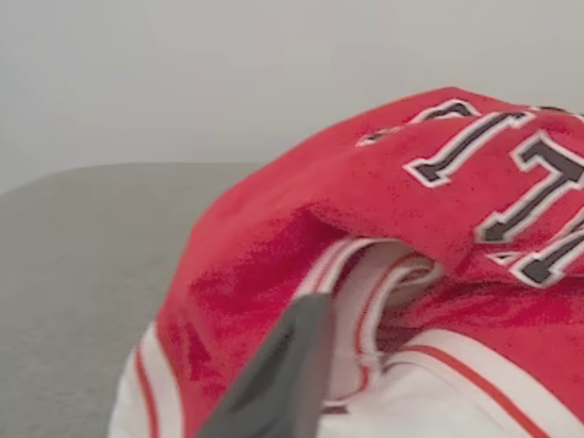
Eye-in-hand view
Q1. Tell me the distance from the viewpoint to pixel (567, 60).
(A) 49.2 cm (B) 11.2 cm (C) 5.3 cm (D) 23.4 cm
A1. A

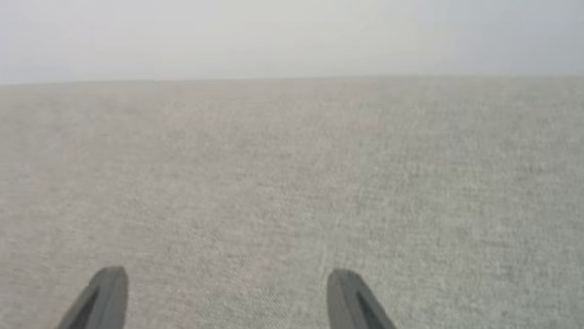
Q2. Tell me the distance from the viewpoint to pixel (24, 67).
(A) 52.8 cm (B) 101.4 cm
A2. A

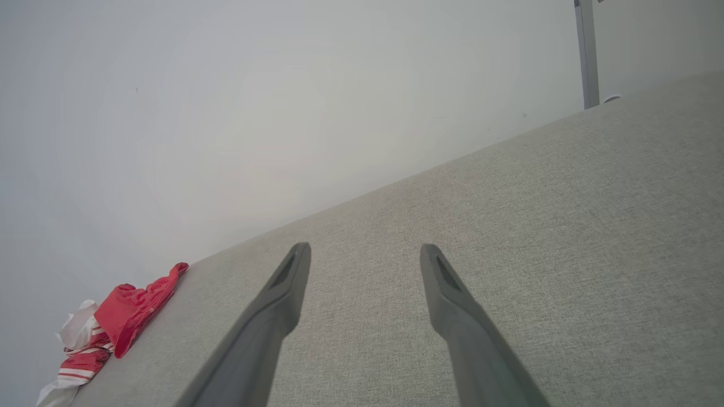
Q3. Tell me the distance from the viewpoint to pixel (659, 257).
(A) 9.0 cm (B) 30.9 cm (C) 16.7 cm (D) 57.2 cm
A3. C

